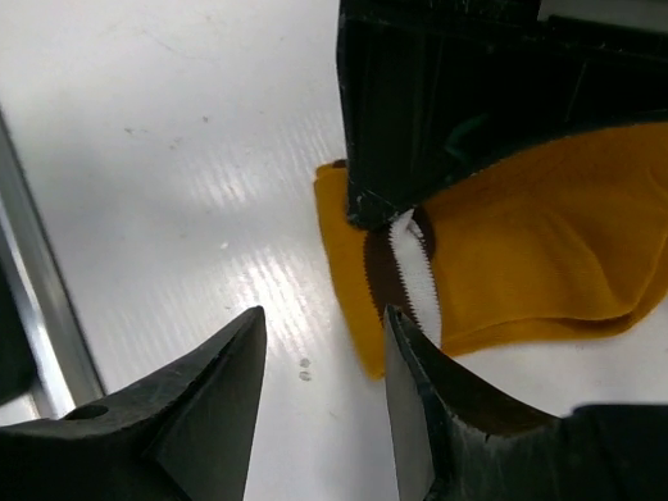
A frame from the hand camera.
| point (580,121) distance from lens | 0.12 m |
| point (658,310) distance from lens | 0.19 m |
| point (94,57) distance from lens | 0.24 m |
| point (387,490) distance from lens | 0.19 m |
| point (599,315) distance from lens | 0.18 m |
